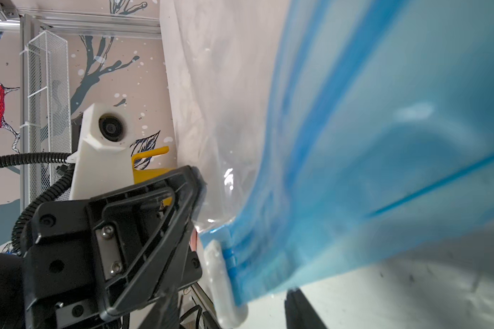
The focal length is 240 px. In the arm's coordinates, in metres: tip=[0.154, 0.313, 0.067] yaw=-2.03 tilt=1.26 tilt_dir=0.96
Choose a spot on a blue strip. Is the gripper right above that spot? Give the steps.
Blue strip: pixel (383, 210)
Going straight down, the gripper lands at: (350, 266)
Gap right in the picture ≈ 0.010 m
Gap up in the picture ≈ 0.033 m
Picture right, in the arm's axes = (cos(yaw), sin(yaw)) = (cos(-2.03), sin(-2.03)) = (-0.443, -0.896)
Picture up, in the arm's axes = (-sin(yaw), cos(yaw)) = (0.896, -0.443)
Move = gap right × picture right + gap up × picture up = 0.010 × (-0.443, -0.896) + 0.033 × (0.896, -0.443) = (0.025, -0.024) m
Target = tip + move = (0.154, 0.313) + (0.025, -0.024) = (0.179, 0.289) m
Distance to move = √(0.025² + (-0.024)²) = 0.035 m
Lined up (within 0.02 m)? 0.035 ≥ 0.02, so no
